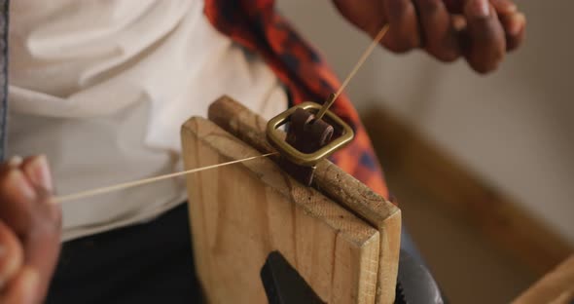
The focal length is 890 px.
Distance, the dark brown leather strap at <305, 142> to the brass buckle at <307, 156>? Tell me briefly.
Around 0.018 m.
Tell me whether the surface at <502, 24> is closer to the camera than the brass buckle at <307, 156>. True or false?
false
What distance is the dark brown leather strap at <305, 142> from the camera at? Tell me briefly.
Looks like 0.510 m.
